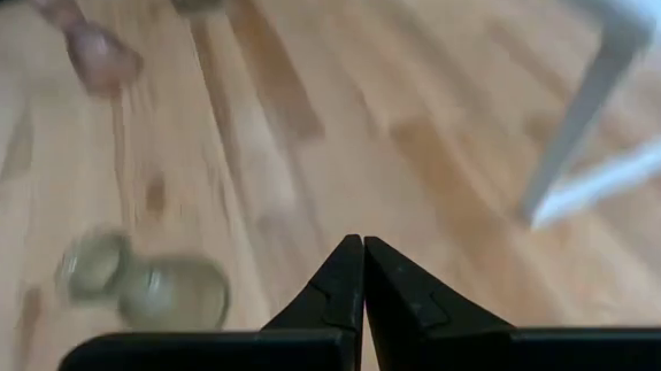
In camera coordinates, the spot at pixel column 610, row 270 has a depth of 22.8 cm.
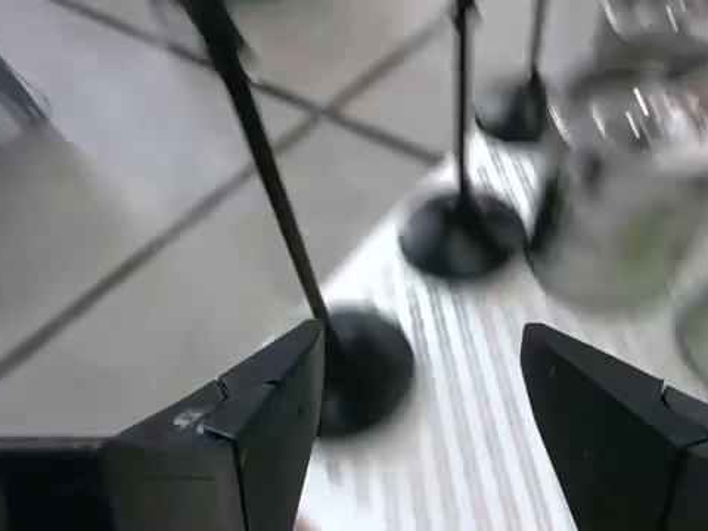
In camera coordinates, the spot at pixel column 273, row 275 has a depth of 157.5 cm.
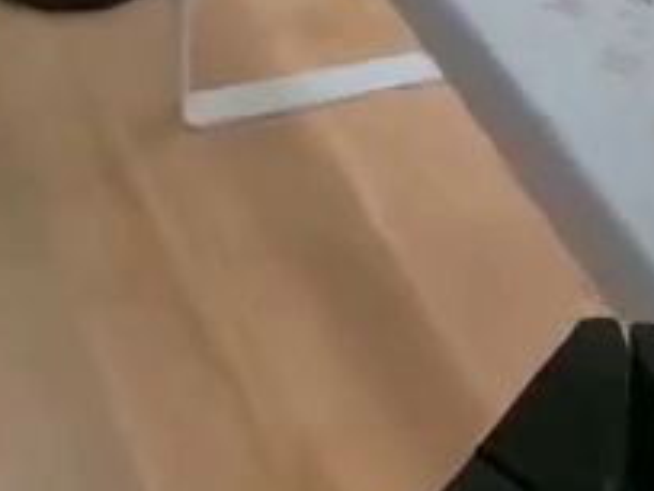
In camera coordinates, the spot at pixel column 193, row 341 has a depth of 30.1 cm.
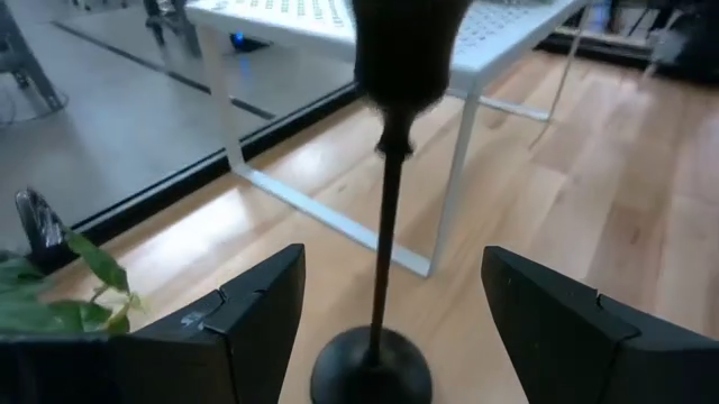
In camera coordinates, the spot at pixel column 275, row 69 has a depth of 273.5 cm.
